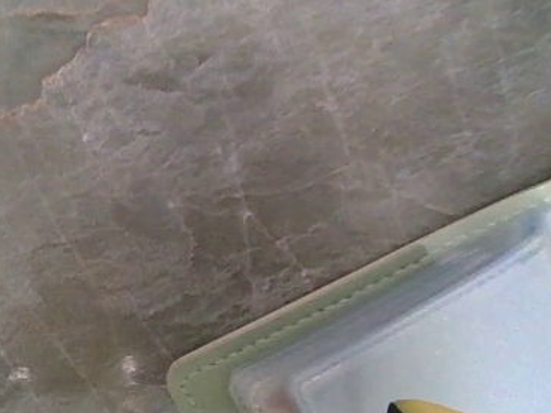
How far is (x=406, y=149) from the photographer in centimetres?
11.8

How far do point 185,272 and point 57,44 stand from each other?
1.95 inches

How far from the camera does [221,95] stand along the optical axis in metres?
0.112

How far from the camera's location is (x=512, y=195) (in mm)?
123

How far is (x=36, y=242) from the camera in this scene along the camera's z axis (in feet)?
0.366

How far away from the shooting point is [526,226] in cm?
12.4

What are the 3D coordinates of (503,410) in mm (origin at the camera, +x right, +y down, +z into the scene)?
(48, 44, 129)

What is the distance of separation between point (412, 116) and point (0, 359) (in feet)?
0.312

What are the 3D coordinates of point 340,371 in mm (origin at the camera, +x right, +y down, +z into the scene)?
(13, 35, 124)

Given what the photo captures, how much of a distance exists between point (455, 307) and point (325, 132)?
0.149 feet

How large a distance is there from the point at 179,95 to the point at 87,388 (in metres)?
0.062

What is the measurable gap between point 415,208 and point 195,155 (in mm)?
45

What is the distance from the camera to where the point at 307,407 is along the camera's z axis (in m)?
0.125

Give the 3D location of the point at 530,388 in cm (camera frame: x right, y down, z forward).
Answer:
(5.4, 3.9, 12.9)

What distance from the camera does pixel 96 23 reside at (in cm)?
10.7

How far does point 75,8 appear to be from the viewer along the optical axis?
0.106 meters

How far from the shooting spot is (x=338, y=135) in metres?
0.116
